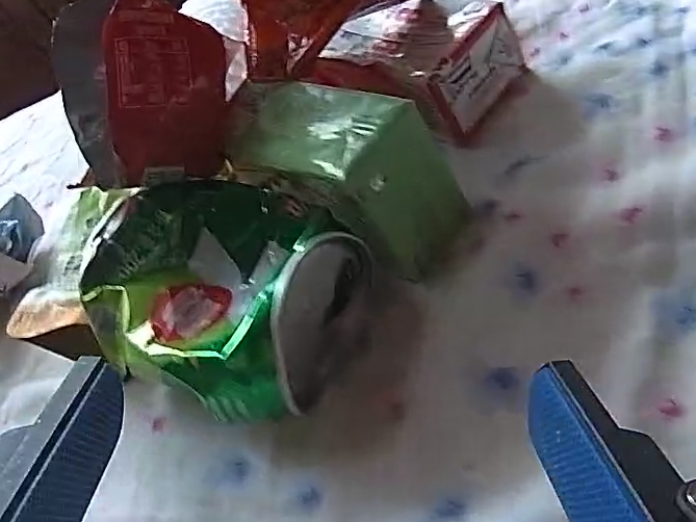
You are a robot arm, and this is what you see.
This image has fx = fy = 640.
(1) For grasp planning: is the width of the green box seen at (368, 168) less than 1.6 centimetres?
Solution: Nope.
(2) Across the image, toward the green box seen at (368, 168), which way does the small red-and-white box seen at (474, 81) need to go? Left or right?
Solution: left
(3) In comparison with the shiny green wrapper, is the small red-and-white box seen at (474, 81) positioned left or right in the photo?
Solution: right
